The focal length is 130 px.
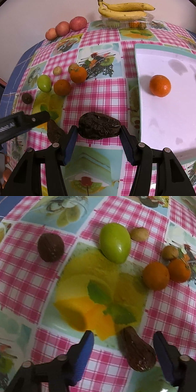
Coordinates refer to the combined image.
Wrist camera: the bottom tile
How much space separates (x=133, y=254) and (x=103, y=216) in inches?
3.17

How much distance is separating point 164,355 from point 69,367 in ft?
0.22

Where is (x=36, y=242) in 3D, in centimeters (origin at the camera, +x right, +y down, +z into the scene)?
(-9.1, -7.3, 15.5)

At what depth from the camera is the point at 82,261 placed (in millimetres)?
156

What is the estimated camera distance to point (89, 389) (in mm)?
122

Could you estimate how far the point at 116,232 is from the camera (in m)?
0.13

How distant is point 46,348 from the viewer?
0.13 m

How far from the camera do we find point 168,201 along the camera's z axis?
0.20m

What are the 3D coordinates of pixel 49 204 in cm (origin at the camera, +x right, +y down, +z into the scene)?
(-9.6, -15.7, 17.2)

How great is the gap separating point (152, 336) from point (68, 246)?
16.1 centimetres

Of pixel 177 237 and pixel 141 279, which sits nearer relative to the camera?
pixel 141 279

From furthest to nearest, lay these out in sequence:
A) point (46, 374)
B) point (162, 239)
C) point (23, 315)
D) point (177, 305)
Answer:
point (162, 239)
point (177, 305)
point (23, 315)
point (46, 374)

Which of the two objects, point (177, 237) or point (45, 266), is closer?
point (45, 266)

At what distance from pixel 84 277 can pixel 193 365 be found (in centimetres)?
14.0

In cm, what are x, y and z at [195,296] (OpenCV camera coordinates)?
(15.7, 0.3, 16.3)

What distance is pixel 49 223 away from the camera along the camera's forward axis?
16.3cm

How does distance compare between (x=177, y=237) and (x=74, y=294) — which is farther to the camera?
(x=177, y=237)

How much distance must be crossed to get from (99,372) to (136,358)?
49 mm

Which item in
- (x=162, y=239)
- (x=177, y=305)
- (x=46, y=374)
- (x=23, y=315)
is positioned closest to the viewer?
(x=46, y=374)

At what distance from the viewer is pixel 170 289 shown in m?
0.16

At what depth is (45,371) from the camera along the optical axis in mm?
66

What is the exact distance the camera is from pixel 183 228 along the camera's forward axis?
0.19m

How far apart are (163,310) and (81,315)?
0.350 feet
